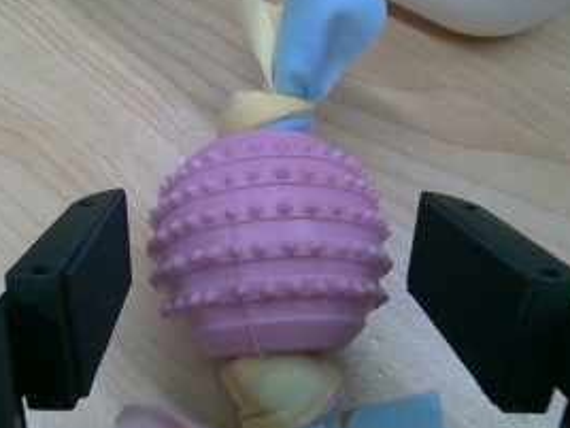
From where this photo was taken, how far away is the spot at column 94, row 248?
7.5 centimeters
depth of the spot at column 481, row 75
17.9 centimeters
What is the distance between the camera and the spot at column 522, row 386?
7.6 centimeters
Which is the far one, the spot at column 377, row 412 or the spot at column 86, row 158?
the spot at column 86, row 158
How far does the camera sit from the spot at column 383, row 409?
12.7 centimeters
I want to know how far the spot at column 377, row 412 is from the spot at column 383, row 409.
0.2 centimeters
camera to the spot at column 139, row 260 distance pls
13.5 centimeters
